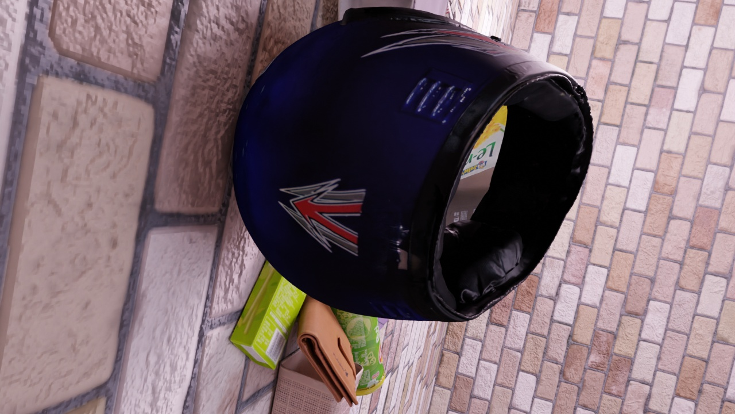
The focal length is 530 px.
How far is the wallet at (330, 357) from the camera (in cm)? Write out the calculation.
Endpoints: (302, 304), (357, 404)
Physical span ≈ 13.3 cm
Span in the image = √((357 − 302)² + (404 − 304)²) = 114 px
Distance from the camera = focal length × physical span ÷ span in the image = 530 × 13.3 ÷ 114 = 61.8 cm
